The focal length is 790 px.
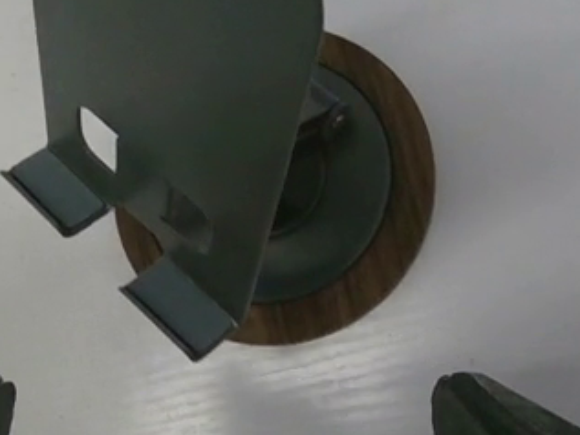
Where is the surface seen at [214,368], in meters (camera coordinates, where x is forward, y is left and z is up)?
(0.227, 0.022, -0.044)

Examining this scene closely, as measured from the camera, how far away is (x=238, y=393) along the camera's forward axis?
0.225 metres

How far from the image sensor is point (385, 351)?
22.1 centimetres

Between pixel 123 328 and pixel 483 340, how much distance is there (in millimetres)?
104

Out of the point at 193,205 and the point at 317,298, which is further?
the point at 317,298

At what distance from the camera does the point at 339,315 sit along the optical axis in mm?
221

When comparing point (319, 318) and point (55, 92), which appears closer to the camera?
point (55, 92)

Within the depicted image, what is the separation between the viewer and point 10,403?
0.151m

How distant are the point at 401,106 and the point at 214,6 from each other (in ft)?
0.363

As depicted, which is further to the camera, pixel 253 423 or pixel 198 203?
pixel 253 423

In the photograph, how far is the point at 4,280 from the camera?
24.4 centimetres

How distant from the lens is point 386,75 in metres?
0.233

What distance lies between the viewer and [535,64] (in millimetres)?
231

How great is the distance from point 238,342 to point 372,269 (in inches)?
1.73

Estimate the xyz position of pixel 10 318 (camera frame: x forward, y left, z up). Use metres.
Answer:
(0.241, 0.088, -0.032)

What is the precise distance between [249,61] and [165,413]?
132 millimetres

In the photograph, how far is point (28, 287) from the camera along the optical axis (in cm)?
24.2

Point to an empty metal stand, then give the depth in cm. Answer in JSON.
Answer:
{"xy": [176, 53], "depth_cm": 14.0}
